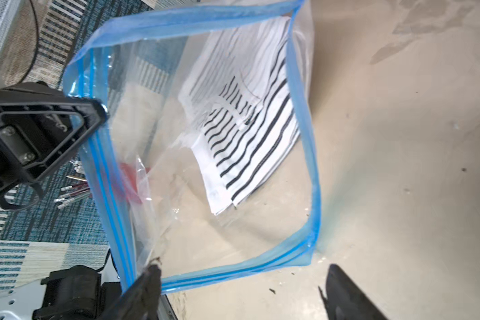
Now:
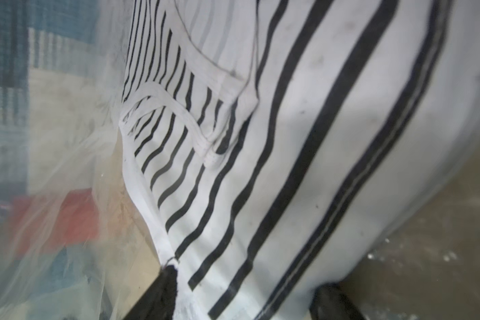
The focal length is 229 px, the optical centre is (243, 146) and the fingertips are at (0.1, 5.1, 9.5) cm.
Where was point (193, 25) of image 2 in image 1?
[245, 77]
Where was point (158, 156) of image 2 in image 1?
[214, 129]
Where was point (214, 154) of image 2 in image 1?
[244, 124]
